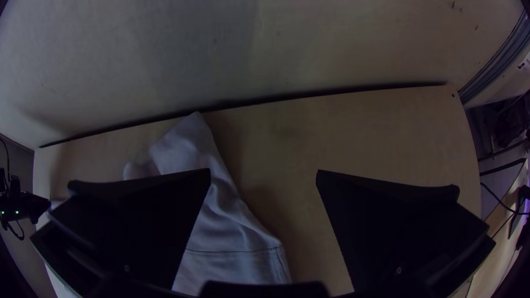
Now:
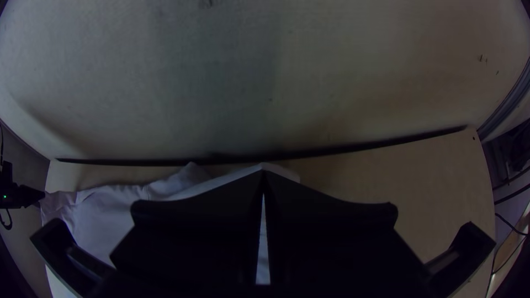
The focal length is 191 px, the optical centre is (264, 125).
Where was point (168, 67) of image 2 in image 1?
[118, 18]
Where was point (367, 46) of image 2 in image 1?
out of view
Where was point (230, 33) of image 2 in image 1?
out of view
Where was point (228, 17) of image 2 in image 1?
out of view
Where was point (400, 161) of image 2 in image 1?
[370, 108]
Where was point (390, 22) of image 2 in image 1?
out of view
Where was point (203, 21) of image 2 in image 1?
out of view
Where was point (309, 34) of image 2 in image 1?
out of view
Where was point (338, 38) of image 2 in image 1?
out of view
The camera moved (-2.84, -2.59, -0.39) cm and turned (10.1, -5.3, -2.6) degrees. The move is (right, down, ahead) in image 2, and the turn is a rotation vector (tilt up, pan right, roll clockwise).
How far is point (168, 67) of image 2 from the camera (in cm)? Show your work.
Match in image 1: (118, 18)
Lens distortion: too large to triangulate
Depth by eye ≈ 12.6 cm
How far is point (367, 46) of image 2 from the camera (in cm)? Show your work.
Match in image 1: out of view, so can't triangulate
Depth by eye ≈ 11.0 cm
